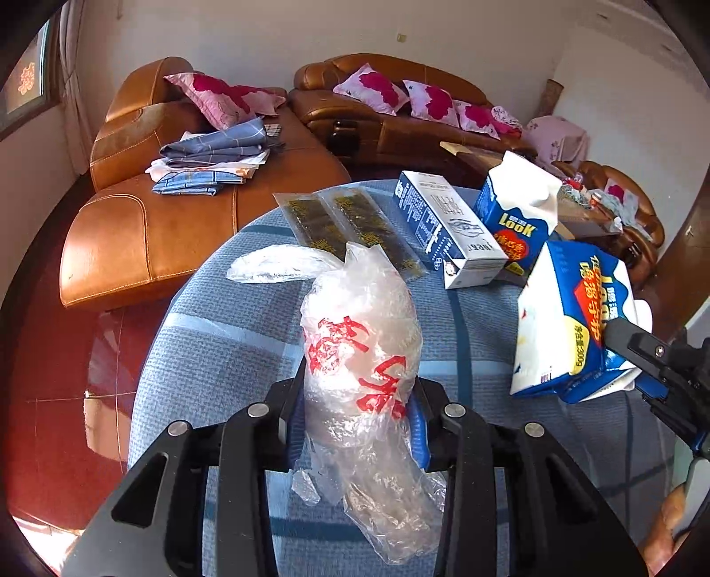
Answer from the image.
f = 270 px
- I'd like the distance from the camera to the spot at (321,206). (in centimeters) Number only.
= 25
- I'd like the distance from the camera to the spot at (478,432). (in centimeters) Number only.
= 6
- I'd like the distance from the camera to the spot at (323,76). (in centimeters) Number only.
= 160
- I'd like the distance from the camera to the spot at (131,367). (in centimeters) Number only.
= 66
